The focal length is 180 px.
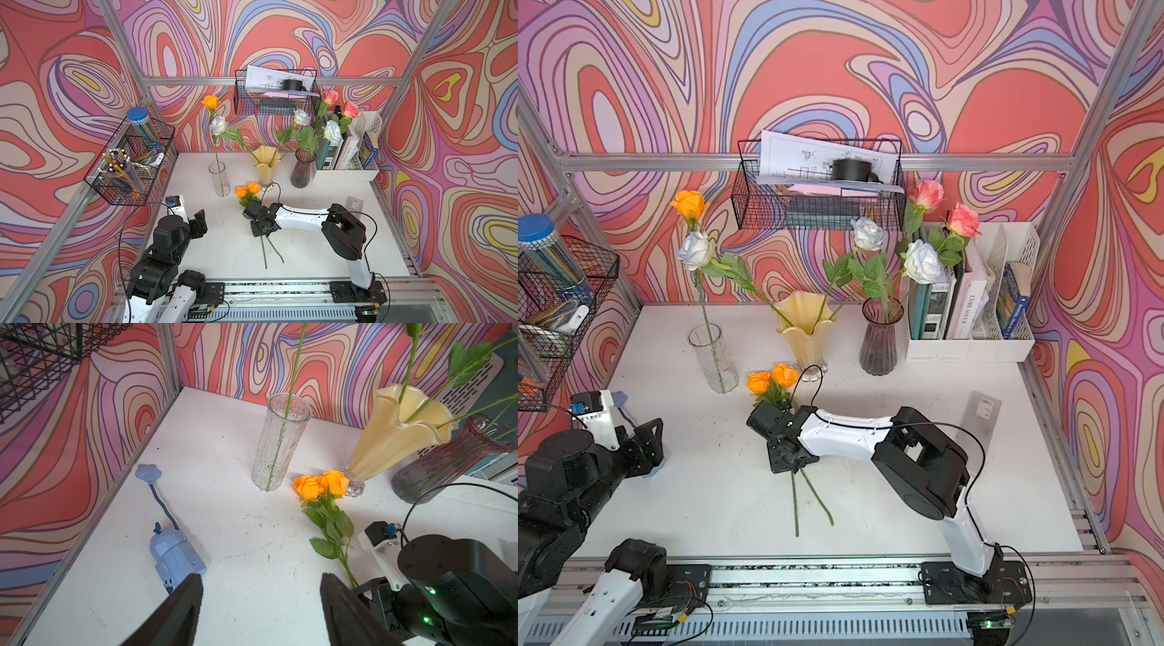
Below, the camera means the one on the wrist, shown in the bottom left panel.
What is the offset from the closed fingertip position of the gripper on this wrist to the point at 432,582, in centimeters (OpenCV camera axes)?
(16.4, 3.9, 7.6)

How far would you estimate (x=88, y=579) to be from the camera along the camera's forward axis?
0.29 metres

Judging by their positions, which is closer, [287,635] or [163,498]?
[287,635]

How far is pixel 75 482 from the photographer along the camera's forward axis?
1.103 feet

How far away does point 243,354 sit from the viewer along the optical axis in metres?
0.55

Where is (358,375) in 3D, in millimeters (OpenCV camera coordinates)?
(311, -312, 567)

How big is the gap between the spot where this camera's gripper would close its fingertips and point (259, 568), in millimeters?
267

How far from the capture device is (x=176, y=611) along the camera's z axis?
70 mm

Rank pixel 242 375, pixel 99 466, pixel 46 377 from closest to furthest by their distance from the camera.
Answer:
pixel 46 377 < pixel 99 466 < pixel 242 375

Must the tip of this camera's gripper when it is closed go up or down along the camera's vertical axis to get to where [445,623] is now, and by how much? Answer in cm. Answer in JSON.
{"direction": "down", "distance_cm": 10.0}

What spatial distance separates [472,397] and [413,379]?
15.1 cm

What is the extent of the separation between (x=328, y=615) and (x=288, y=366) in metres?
0.62

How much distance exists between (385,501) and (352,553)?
0.637ft

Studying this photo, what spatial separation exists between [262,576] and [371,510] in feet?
1.05

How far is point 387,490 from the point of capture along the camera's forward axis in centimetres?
51.1

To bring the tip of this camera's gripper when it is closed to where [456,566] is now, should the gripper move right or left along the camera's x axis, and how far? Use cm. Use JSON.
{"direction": "right", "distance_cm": 17.8}

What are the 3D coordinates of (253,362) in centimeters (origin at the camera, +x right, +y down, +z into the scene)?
(-1.9, -34.9, 56.3)

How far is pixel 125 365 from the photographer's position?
1.316 feet

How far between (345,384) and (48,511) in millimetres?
771

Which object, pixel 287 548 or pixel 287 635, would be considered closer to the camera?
pixel 287 635

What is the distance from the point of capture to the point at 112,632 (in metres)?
0.26

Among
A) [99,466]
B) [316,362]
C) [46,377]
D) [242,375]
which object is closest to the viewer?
[46,377]

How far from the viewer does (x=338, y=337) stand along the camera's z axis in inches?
19.67

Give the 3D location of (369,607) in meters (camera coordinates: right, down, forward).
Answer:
(0.183, 0.199, 0.303)

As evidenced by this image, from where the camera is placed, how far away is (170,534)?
0.29 metres

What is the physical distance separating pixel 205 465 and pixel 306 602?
346mm

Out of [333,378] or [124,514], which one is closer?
[124,514]
